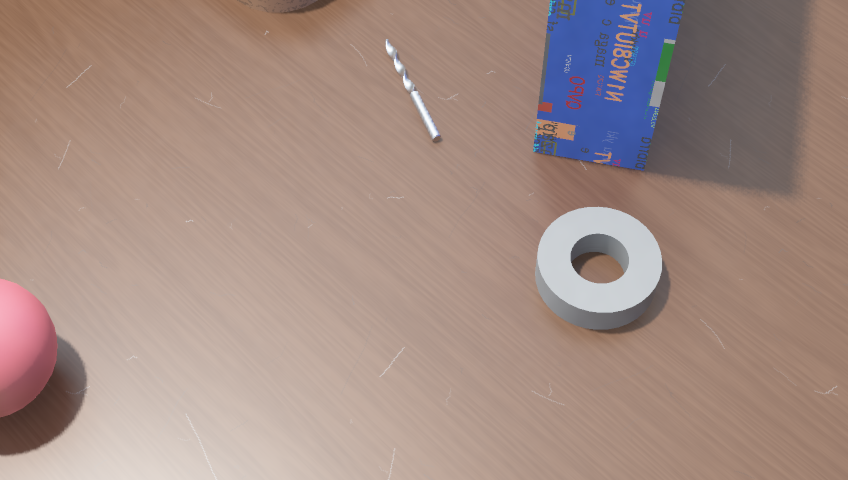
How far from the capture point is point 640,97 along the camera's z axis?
0.69 metres

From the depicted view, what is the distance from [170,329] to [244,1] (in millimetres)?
238

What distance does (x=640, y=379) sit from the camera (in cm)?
66.7

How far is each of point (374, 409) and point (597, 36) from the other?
22.6cm

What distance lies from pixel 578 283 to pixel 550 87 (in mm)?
110

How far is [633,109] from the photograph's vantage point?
69.5 cm

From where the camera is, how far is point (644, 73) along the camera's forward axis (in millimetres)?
668

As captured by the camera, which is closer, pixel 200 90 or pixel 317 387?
pixel 317 387

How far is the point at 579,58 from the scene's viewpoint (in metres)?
0.67

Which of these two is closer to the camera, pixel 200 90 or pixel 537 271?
pixel 537 271

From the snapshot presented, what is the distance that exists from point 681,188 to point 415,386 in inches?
7.87

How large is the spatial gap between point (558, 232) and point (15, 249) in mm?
307

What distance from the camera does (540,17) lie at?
80.5 centimetres

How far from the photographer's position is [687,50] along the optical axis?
78.9 cm

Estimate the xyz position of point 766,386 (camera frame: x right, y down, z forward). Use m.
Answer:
(0.181, 0.077, 0.665)

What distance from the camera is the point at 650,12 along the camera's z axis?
0.63 metres

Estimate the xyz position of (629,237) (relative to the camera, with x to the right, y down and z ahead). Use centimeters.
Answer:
(11.3, -0.1, 69.3)

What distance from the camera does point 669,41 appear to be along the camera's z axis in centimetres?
64.4

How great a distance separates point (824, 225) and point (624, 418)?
0.17m

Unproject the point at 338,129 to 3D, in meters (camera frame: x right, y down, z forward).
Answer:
(-0.051, -0.067, 0.758)
